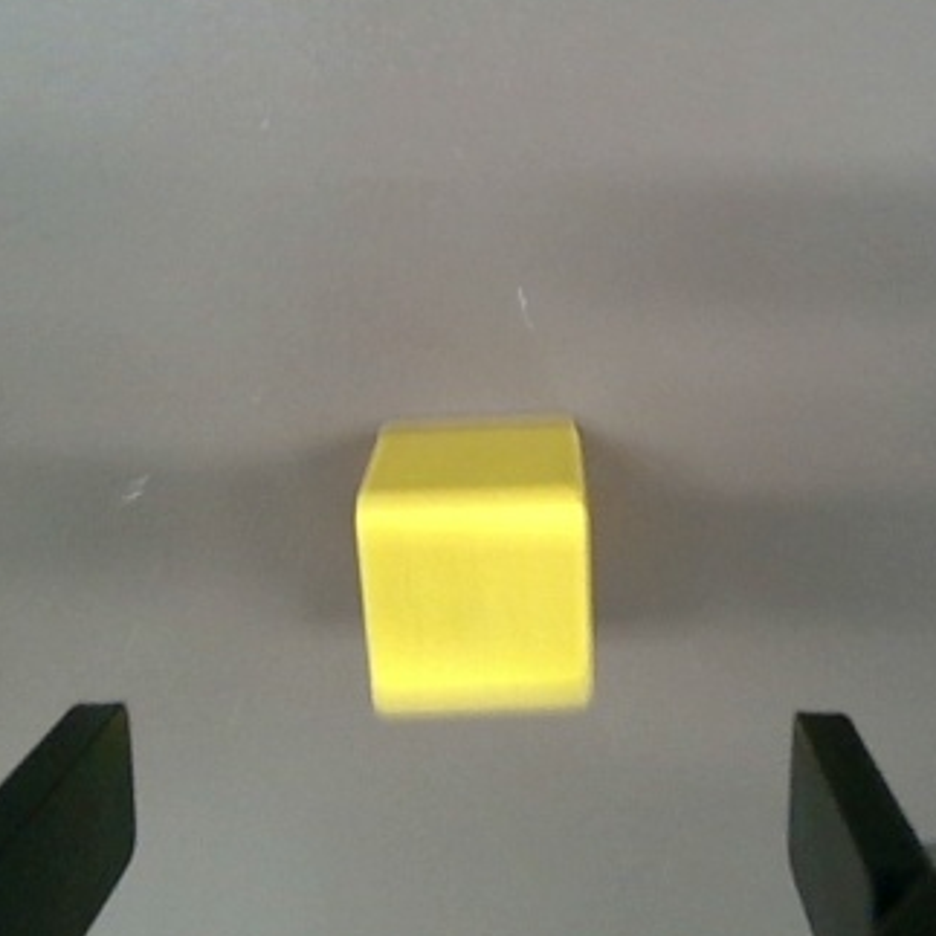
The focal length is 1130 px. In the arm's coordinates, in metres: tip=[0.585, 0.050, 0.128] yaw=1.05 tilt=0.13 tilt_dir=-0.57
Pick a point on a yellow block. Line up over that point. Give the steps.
Yellow block: at (470, 502)
Where the gripper would land: (495, 515)
Gap right in the picture ~ -0.005 m
Gap up in the picture ~ 0.001 m
Picture right, in the arm's axes = (cos(yaw), sin(yaw)) = (cos(1.05), sin(1.05)) = (0.498, 0.867)
Picture up, in the arm's axes = (-sin(yaw), cos(yaw)) = (-0.867, 0.498)
Move = gap right * picture right + gap up * picture up = -0.005 * (0.498, 0.867) + 0.001 * (-0.867, 0.498) = (-0.003, -0.004) m
Target = tip + move = (0.585, 0.050) + (-0.003, -0.004) = (0.582, 0.046) m
Distance to move = sqrt((-0.003)**2 + (-0.004)**2) = 0.005 m
Lined up before the move (within 0.02 m)? 0.005 < 0.02, so yes
